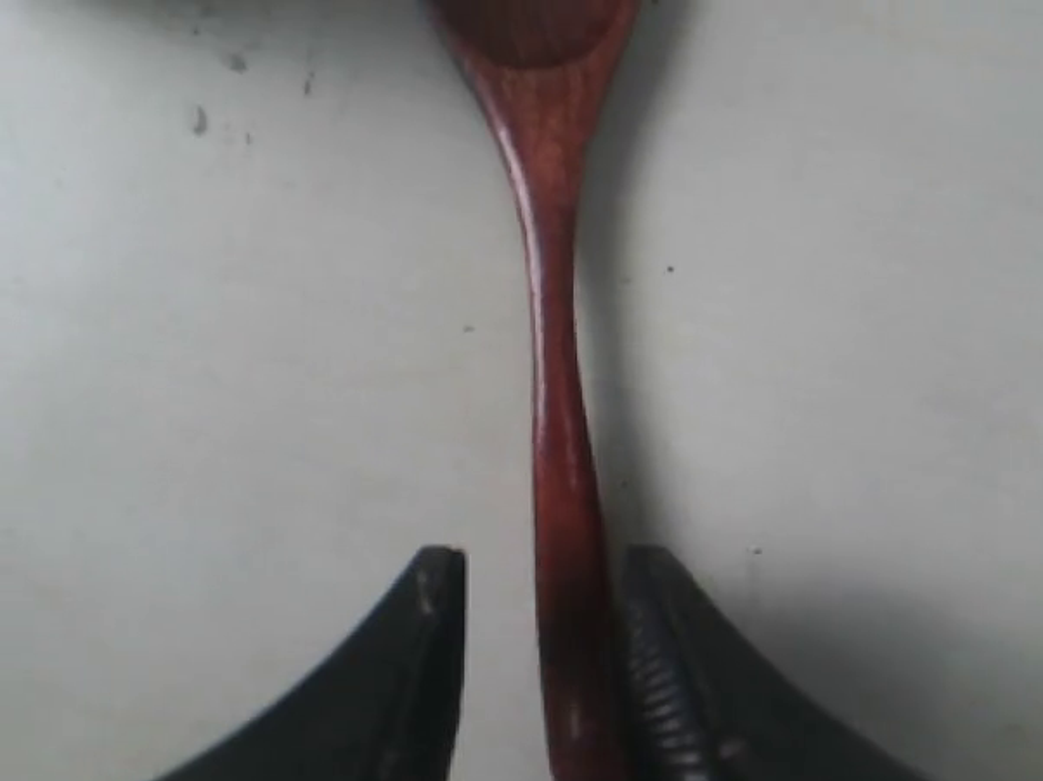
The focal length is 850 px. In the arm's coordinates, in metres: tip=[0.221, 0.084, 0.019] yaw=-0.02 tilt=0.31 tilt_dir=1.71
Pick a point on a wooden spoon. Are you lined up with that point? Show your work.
Wooden spoon: pixel (537, 59)
Going straight down, the gripper lands at: (553, 561)
Error right in the picture ≈ -0.005 m
Error up in the picture ≈ 0.084 m
Picture right, in the arm's axes = (cos(yaw), sin(yaw)) = (cos(-0.02), sin(-0.02)) = (1.000, -0.020)
Picture up, in the arm's axes = (-sin(yaw), cos(yaw)) = (0.020, 1.000)
Move = error right · picture right + error up · picture up = -0.005 · (1.000, -0.020) + 0.084 · (0.020, 1.000) = (-0.003, 0.084) m
Target = tip + move = (0.221, 0.084) + (-0.003, 0.084) = (0.218, 0.168) m
Length of the move = √((-0.003)² + 0.084²) = 0.084 m
Lined up (within 0.02 m)? 0.084 ≥ 0.02, so no
